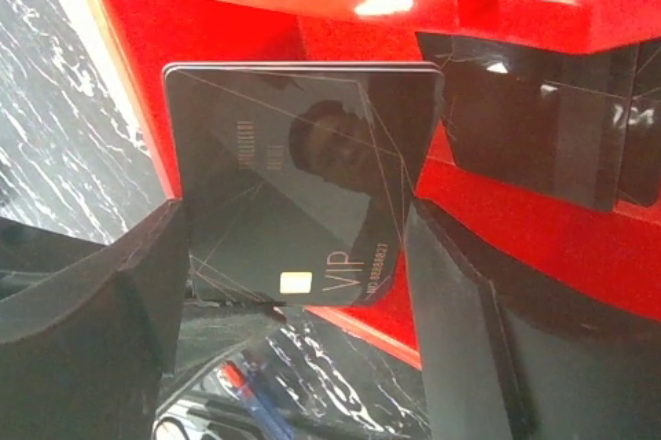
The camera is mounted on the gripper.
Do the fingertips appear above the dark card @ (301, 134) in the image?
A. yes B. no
B.

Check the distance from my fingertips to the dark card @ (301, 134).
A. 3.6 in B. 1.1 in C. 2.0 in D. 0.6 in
B.

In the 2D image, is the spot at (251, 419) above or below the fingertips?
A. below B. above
A.

